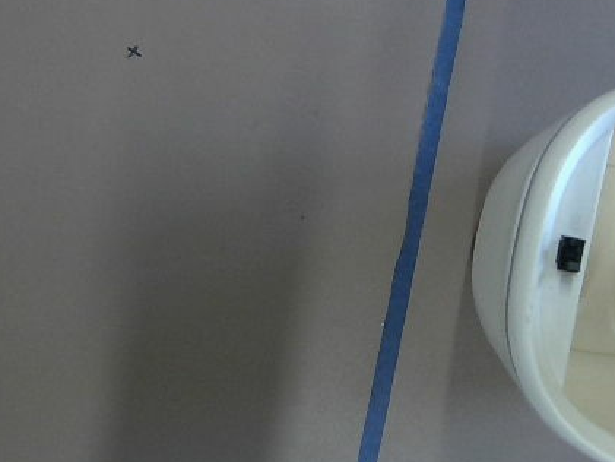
| the point at (197, 394) range from camera | 0.366 metres |
| depth reading for the point at (146, 317) | 0.368 metres |
| distance camera to the point at (249, 34) | 0.356 metres |
| the point at (329, 78) depth estimate | 0.352 metres |
| distance from camera to the point at (104, 456) | 0.373 metres |
